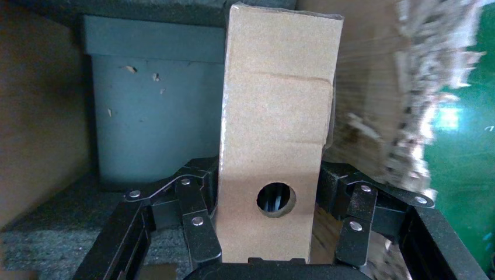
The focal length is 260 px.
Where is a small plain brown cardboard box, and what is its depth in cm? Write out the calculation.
Position in the image: (282, 42)
Edges: (221, 131), (324, 144)
Apparent size = sqrt((324 - 221)^2 + (144 - 131)^2) = 104 px
True size ≈ 5.1 cm
Distance from the camera = focal length * true size / apparent size = 260 * 5.1 / 104 = 12.8 cm
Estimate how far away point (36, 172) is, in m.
0.271
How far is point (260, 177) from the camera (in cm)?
12.7
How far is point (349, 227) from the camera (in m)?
0.087
